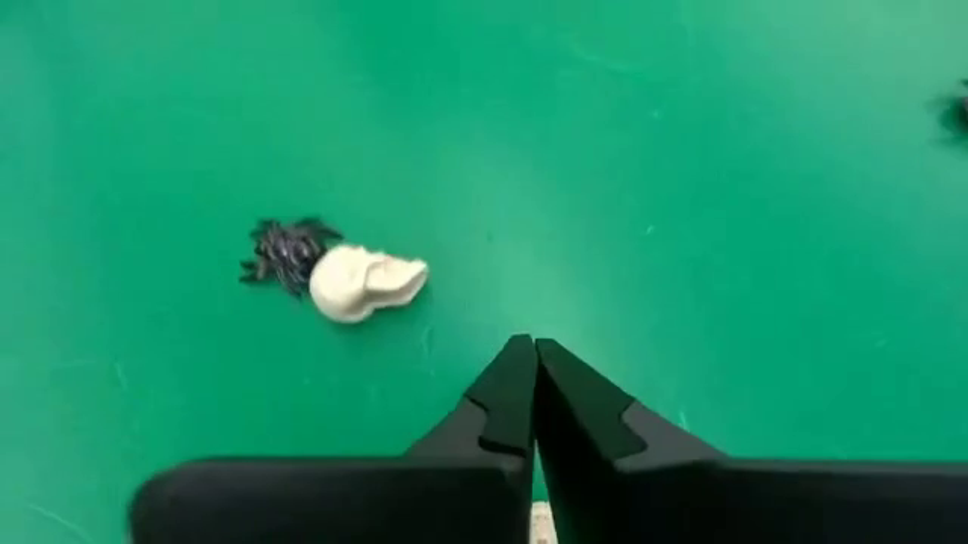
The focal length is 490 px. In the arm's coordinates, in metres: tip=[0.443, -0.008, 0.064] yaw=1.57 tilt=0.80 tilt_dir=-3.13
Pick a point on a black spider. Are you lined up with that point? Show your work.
Black spider: pixel (282, 251)
Going straight down, the gripper lands at: (527, 394)
Offset right in the picture ≈ -0.079 m
Offset up in the picture ≈ 0.045 m
Picture right, in the arm's axes = (cos(yaw), sin(yaw)) = (cos(1.57), sin(1.57)) = (0.001, 1.000)
Picture up, in the arm's axes = (-sin(yaw), cos(yaw)) = (-1.000, 0.001)
Move = offset right * picture right + offset up * picture up = -0.079 * (0.001, 1.000) + 0.045 * (-1.000, 0.001) = (-0.045, -0.079) m
Target = tip + move = (0.443, -0.008) + (-0.045, -0.079) = (0.398, -0.087) m
Distance to move = sqrt((-0.045)^2 + (-0.079)^2) = 0.091 m
Lined up (within 0.02 m)? 0.091 >= 0.02, so no
